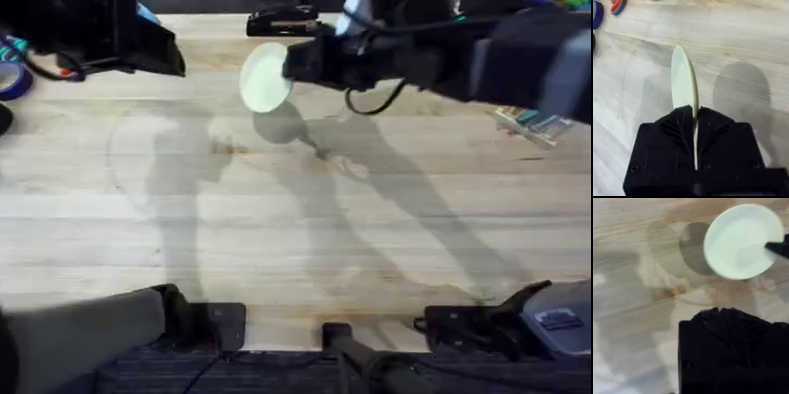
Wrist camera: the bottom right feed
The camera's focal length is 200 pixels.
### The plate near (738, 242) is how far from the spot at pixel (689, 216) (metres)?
Roughly 0.136 m in a straight line.

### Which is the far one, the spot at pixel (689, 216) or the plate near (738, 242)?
Probably the spot at pixel (689, 216).

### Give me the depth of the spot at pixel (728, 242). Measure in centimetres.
The spot at pixel (728, 242) sits about 32.5 cm away.

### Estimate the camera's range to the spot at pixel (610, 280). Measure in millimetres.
That's 352 mm.

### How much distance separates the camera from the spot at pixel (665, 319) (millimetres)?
Looks like 404 mm.

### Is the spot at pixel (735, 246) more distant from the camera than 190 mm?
Yes.

